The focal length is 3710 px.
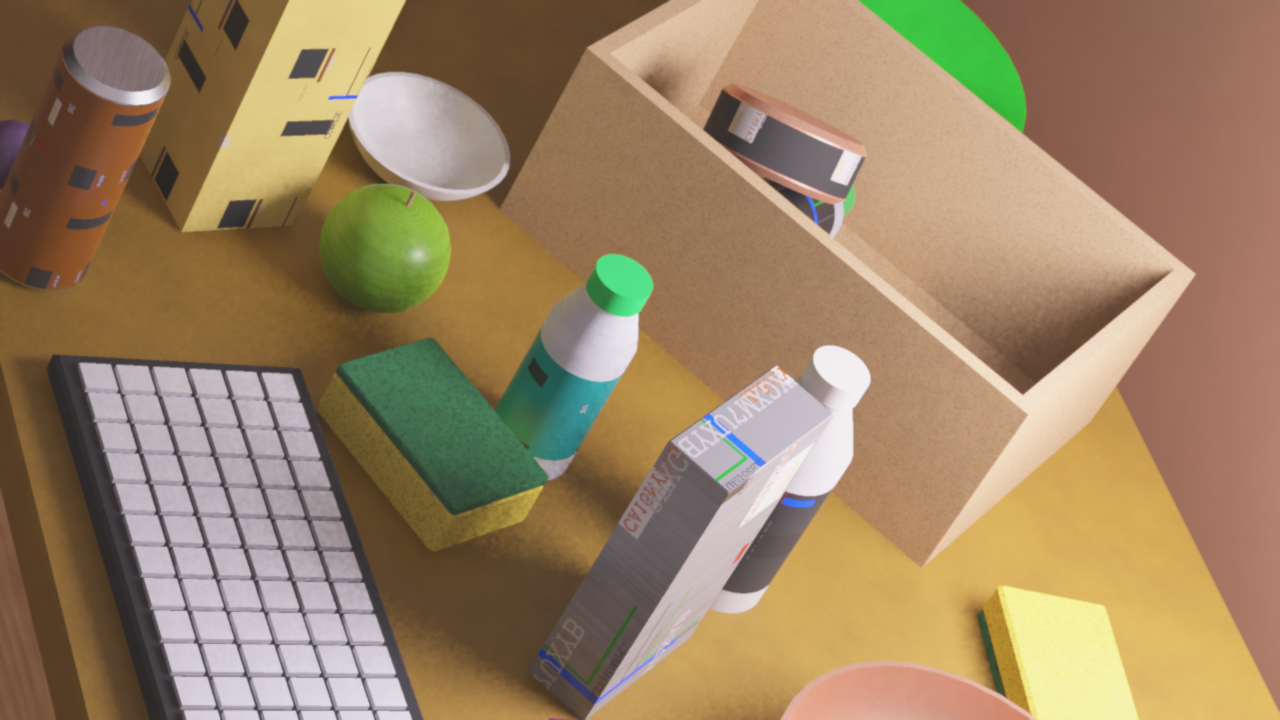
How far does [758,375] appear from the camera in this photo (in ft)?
6.405

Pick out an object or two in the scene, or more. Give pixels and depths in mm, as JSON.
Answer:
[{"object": "sponge", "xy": [432, 443], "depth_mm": 1800}, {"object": "bowl", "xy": [428, 137], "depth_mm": 2017}]

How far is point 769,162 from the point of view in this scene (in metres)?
1.946

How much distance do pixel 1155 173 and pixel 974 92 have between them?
130 millimetres

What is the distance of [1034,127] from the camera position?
7.922 ft

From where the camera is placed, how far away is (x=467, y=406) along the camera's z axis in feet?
6.002

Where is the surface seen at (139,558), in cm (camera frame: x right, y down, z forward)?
(-22.8, 9.0, 168.9)

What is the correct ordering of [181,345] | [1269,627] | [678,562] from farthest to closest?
[1269,627]
[181,345]
[678,562]

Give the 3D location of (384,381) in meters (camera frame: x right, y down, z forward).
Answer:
(-0.125, 0.011, 1.817)

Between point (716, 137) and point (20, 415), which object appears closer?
point (20, 415)

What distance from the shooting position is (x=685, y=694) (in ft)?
5.908

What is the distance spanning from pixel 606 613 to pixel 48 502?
0.263m

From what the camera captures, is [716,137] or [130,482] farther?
[716,137]

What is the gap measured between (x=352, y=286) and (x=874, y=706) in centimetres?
33.8

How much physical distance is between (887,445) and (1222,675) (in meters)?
0.229

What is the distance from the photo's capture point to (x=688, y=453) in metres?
1.664

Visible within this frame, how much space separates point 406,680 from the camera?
1709mm

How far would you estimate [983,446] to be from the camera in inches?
74.44
